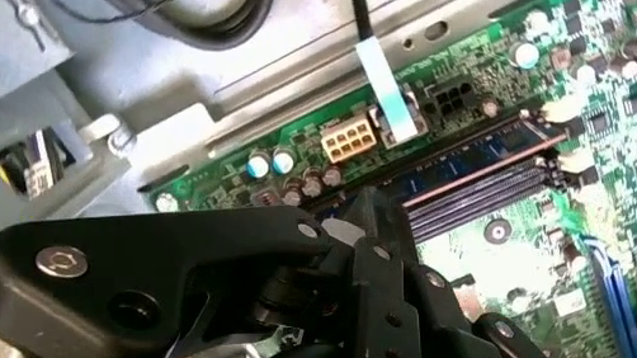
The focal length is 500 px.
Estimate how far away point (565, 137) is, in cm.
16.1
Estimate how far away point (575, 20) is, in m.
0.180
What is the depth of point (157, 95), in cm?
19.8
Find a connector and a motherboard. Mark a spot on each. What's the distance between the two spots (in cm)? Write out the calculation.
Connector: pixel (348, 140), depth ~ 18.3 cm
Motherboard: pixel (576, 178), depth ~ 18.8 cm
Offset across the image ~ 8.7 cm
Depth offset = 18.8 - 18.3 = 0.5 cm
Total distance = sqrt(offset across the image**2 + depth offset**2) = sqrt(8.7**2 + 0.5**2) = 8.7 cm
